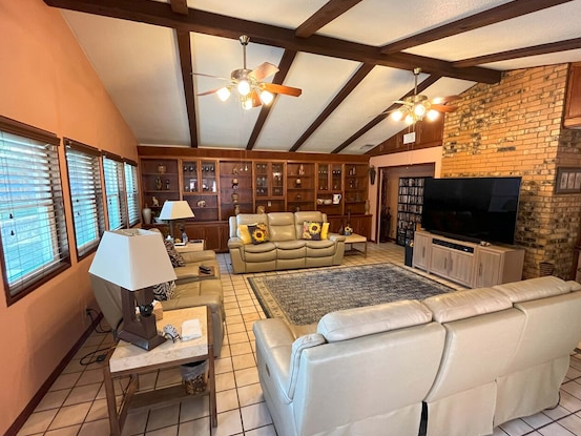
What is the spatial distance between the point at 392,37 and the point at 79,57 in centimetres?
350

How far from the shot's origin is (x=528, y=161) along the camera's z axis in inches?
158

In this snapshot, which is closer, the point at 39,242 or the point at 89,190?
the point at 39,242

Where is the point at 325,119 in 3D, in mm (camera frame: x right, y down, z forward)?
(679, -1918, 5680)

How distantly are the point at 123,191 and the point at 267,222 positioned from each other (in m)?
2.50

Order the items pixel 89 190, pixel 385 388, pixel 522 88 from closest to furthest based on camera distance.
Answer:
pixel 385 388 → pixel 89 190 → pixel 522 88

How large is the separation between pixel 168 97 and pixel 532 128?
532 centimetres

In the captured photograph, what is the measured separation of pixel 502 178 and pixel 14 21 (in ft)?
17.4

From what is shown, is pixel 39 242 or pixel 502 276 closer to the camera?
pixel 39 242

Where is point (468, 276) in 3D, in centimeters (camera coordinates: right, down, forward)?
(265, 88, 426)

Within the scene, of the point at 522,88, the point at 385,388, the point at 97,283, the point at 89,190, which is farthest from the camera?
the point at 522,88

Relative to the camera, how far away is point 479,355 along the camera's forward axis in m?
1.51

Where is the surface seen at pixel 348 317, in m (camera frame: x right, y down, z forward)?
(0.28, 0.49, 1.40)

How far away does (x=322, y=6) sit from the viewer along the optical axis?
110 inches

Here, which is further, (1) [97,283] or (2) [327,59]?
(2) [327,59]

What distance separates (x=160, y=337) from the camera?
5.85 ft

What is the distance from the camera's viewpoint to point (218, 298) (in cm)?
267

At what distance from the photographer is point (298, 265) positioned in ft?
17.4

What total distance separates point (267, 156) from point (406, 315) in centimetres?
614

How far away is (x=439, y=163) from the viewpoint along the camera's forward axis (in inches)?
220

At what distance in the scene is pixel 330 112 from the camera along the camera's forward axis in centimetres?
541

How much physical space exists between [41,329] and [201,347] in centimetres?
142

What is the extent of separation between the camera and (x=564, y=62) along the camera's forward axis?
141 inches
